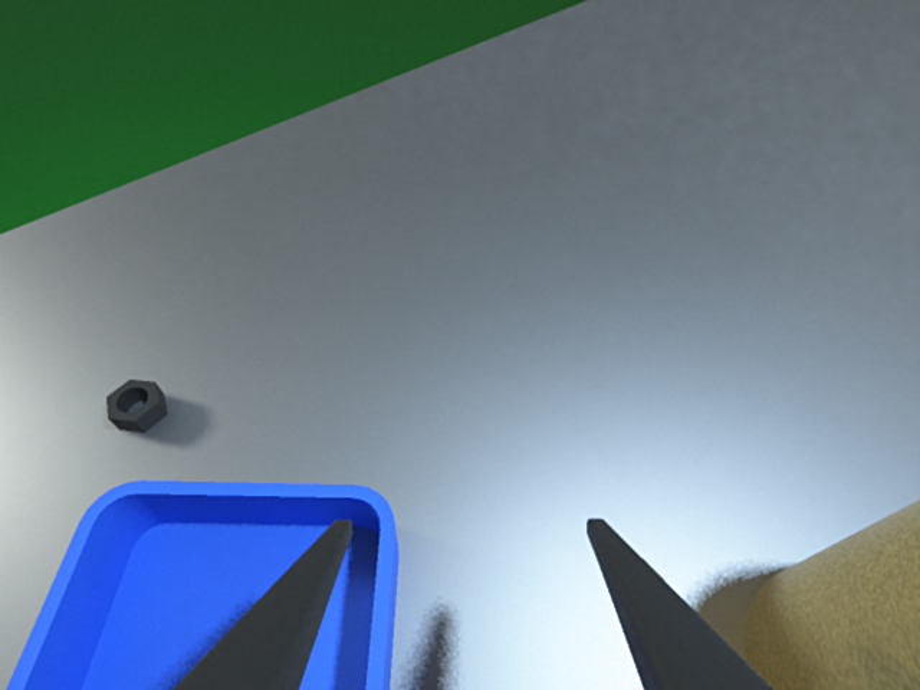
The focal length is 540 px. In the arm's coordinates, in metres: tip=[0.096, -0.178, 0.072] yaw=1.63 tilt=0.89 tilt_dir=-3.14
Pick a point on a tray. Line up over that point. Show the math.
Tray: at (200, 577)
Where the gripper would land if it went straight down: (456, 600)
Gap right in the image: about -0.090 m
Gap up in the image: about 0.006 m
Image right, in the arm's axes = (cos(yaw), sin(yaw)) = (cos(1.63), sin(1.63)) = (-0.059, 0.998)
Image up, in the arm's axes = (-sin(yaw), cos(yaw)) = (-0.998, -0.059)
Move = gap right * image right + gap up * image up = -0.090 * (-0.059, 0.998) + 0.006 * (-0.998, -0.059) = (-0.001, -0.090) m
Target = tip + move = (0.096, -0.178) + (-0.001, -0.090) = (0.095, -0.268) m
Distance to move = sqrt((-0.001)^2 + (-0.090)^2) = 0.090 m
Lined up before the move (within 0.02 m)? 0.090 >= 0.02, so no
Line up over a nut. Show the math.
Nut: at (132, 397)
Where the gripper would land if it went straight down: (456, 600)
Gap right in the image: about -0.140 m
Gap up in the image: about 0.078 m
Image right, in the arm's axes = (cos(yaw), sin(yaw)) = (cos(1.63), sin(1.63)) = (-0.059, 0.998)
Image up, in the arm's axes = (-sin(yaw), cos(yaw)) = (-0.998, -0.059)
Move = gap right * image right + gap up * image up = -0.140 * (-0.059, 0.998) + 0.078 * (-0.998, -0.059) = (-0.070, -0.144) m
Target = tip + move = (0.096, -0.178) + (-0.070, -0.144) = (0.026, -0.322) m
Distance to move = sqrt((-0.070)^2 + (-0.144)^2) = 0.160 m
Lined up before the move (within 0.02 m)? 0.160 >= 0.02, so no
